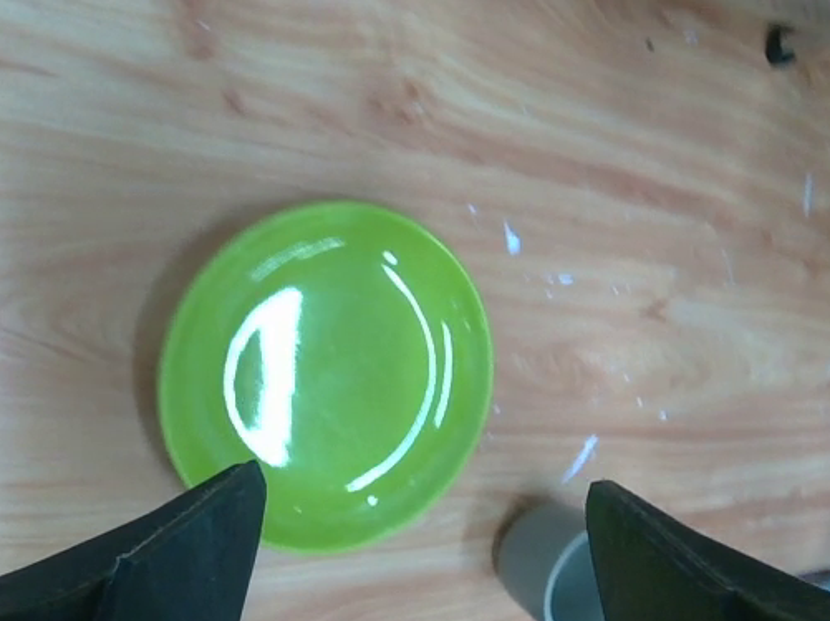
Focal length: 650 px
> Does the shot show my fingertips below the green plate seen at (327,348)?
yes
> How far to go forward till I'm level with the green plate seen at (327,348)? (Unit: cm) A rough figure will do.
~11 centimeters
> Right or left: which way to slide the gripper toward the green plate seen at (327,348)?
left
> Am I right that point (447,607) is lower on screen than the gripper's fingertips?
yes
